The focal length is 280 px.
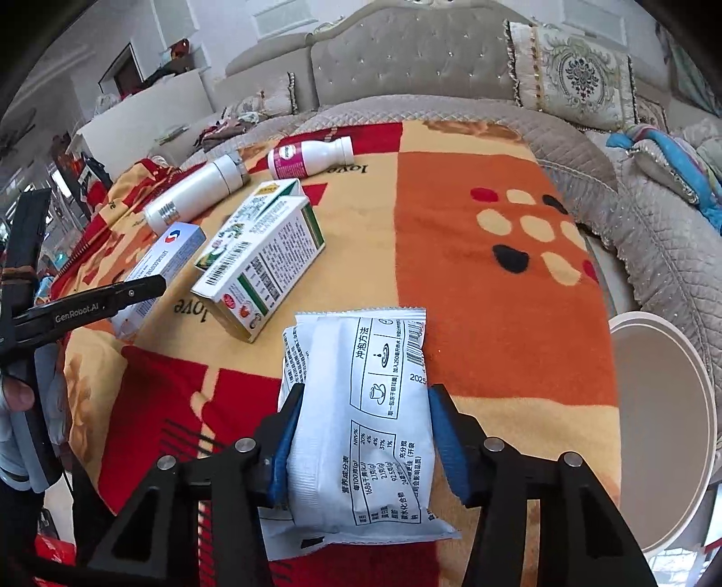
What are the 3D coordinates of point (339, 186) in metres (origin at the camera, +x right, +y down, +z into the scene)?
(-0.027, -0.154, 0.292)

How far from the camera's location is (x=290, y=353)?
139mm

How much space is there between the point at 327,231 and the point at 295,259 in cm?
5.8

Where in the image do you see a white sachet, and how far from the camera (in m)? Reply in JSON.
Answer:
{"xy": [361, 425], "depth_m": 0.097}

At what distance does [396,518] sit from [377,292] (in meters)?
0.141

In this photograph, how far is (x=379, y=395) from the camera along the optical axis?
0.106 metres

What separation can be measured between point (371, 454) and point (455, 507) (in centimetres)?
5.8

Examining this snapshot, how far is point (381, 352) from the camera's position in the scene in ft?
0.395

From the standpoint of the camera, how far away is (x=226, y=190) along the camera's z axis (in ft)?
1.121

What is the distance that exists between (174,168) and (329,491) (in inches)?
36.48

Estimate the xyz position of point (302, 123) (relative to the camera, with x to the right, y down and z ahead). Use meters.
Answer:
(-0.322, -1.048, 1.179)

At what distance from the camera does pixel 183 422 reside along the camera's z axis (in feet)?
0.507

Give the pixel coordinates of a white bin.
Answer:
(664, 407)

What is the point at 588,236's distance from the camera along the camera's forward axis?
82.0 cm

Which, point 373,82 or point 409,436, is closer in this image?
point 409,436

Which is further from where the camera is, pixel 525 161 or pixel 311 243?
pixel 525 161

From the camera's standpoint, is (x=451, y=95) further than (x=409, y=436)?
Yes

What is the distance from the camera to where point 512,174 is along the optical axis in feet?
0.844

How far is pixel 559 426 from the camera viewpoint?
0.111 metres
